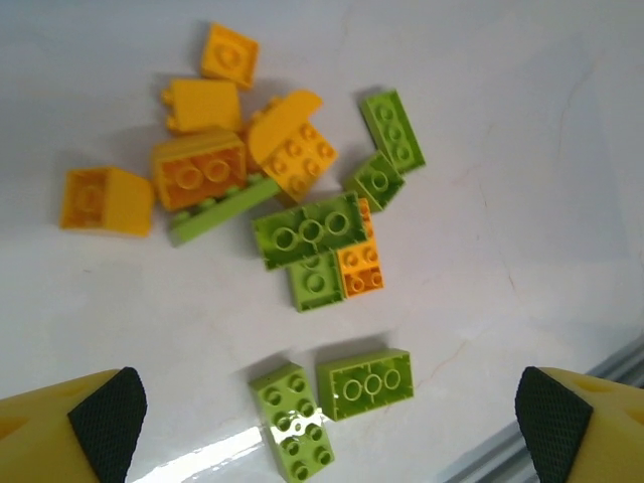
(1) Which side of the lime green lego at column 298, row 438 is the studded orange block at column 197, row 166 on, right or left?
A) right
B) left
Solution: B
(2) Which side edge of the image does the lime green lego at column 298, row 438 manage to be nearer to than the studded orange block at column 197, row 166, right or left?
A) left
B) right
Solution: B
(3) If objects in the photo were listed from top to bottom, which of the lime green lego at column 298, row 438 or the studded orange block at column 197, row 166 would come earlier?
A) the studded orange block
B) the lime green lego
Solution: A
